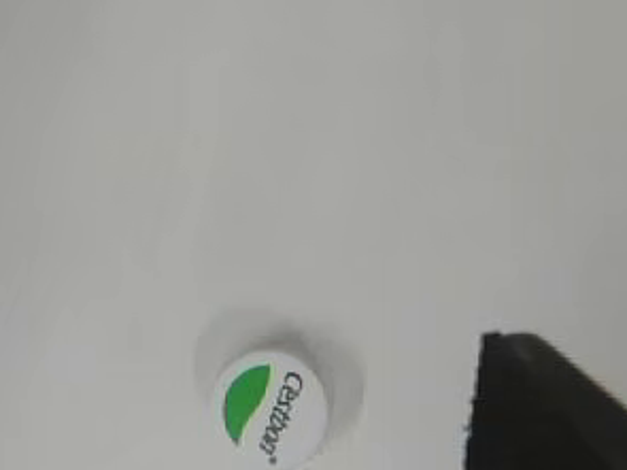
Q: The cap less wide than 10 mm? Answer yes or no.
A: No.
